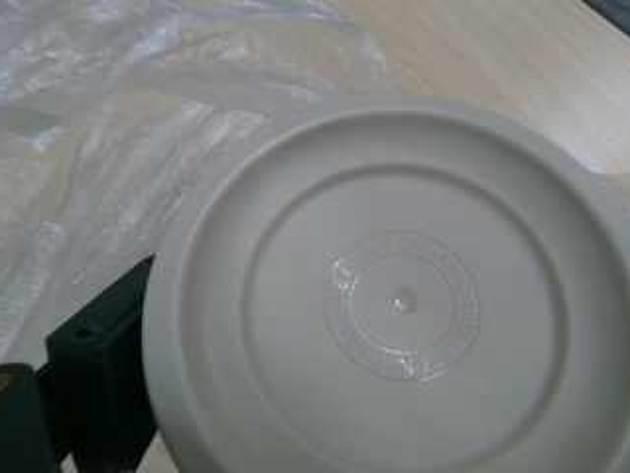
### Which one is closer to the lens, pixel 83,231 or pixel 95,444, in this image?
Pixel 95,444 is closer.

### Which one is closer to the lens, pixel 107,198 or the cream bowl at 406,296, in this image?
The cream bowl at 406,296 is closer.

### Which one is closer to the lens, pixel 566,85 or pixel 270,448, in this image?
Pixel 270,448 is closer.

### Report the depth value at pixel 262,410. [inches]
2.6 inches, roughly.

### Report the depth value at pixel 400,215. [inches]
Its depth is about 3.1 inches.

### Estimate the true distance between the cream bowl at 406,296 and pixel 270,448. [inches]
Approximately 1.3 inches.

